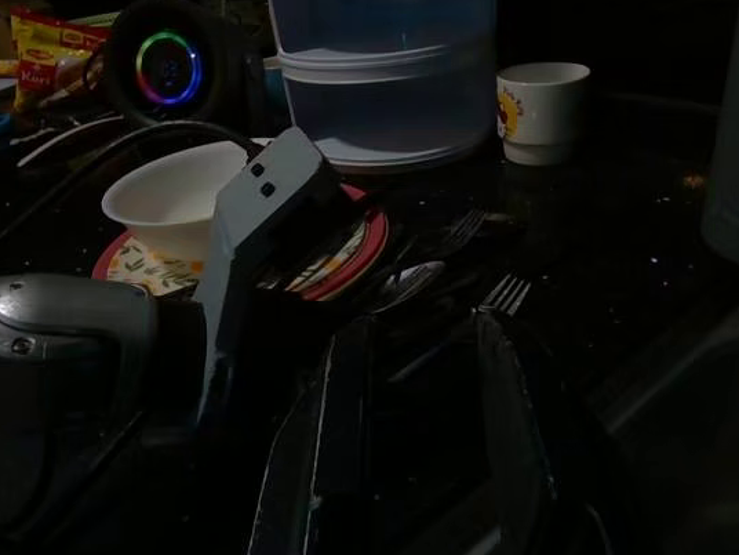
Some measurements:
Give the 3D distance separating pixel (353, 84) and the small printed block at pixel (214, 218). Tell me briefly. I can't find the small printed block in this picture.
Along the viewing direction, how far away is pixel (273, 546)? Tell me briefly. Estimated at 6.4 cm.
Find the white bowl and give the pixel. (178, 202)
